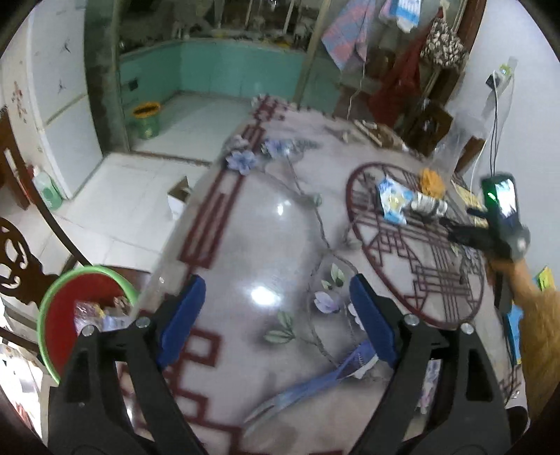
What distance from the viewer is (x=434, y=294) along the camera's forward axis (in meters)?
0.281

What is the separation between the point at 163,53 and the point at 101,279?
2.351 metres

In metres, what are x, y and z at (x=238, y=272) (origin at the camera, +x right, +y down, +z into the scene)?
(-0.048, 0.062, 0.245)

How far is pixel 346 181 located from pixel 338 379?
1.139 feet

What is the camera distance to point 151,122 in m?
1.443

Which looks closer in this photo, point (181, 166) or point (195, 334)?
point (195, 334)

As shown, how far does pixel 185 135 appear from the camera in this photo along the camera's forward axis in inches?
64.81

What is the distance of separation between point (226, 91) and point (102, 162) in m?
1.674

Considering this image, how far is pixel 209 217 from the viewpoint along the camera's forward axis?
0.284 m

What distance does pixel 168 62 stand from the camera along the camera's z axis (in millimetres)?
1648

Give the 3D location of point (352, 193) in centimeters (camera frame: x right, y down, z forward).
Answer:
(13.8, -4.9, 38.8)

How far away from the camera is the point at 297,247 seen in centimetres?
28.6

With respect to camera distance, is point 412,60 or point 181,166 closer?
point 412,60

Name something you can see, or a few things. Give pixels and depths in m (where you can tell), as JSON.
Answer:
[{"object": "carved wooden chair", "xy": [13, 259]}, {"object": "flowered table", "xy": [252, 223], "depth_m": 0.294}, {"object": "cardboard box", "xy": [180, 196], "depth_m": 0.989}, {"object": "flat blue strip", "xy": [315, 381], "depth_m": 0.181}]

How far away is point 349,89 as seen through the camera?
975 mm

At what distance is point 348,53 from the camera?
721 mm

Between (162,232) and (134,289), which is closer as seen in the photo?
(134,289)

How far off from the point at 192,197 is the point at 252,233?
11.4 cm
